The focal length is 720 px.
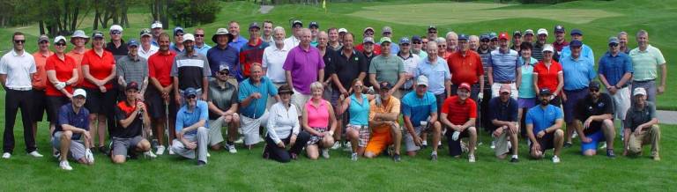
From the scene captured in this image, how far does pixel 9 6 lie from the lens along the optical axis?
6488 centimetres

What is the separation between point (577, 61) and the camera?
11898 millimetres

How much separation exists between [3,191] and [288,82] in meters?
4.55

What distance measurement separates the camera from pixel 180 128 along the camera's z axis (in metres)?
10.3

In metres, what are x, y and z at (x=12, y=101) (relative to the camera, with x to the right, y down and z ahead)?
(-4.66, 0.08, 10.35)

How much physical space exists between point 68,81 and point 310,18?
24.2 metres

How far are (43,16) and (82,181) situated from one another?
160 ft

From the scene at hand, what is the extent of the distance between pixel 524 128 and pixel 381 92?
3.05m

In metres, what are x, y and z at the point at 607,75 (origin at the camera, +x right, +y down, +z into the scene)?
(4.53, -0.35, 12.15)

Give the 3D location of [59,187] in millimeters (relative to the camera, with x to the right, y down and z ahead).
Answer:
(-3362, 1099, 8711)

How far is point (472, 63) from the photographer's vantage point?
38.7 feet

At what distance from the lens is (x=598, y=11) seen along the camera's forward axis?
148 ft

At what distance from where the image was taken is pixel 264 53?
1178 centimetres

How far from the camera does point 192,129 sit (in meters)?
10.3

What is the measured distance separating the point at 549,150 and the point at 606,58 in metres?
1.98

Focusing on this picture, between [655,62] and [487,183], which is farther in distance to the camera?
[655,62]

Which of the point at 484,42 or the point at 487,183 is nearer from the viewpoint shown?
the point at 487,183

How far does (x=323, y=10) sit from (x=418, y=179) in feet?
125

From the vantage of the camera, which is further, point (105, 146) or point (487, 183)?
point (105, 146)

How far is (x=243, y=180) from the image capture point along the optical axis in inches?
361

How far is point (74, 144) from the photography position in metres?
9.98
